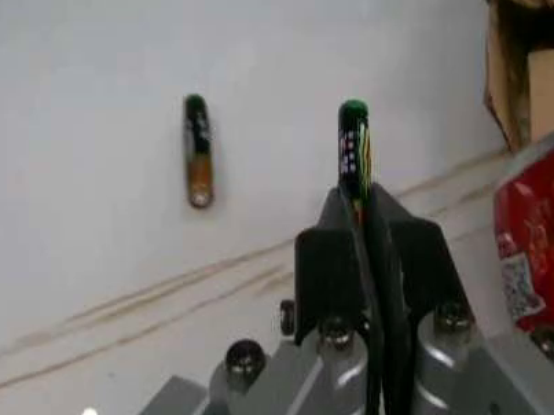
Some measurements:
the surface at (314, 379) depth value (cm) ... 7.7
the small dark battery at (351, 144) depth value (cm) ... 13.7
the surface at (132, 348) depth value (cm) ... 14.1
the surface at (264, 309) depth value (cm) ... 13.9
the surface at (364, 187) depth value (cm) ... 13.7
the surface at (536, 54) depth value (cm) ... 13.1
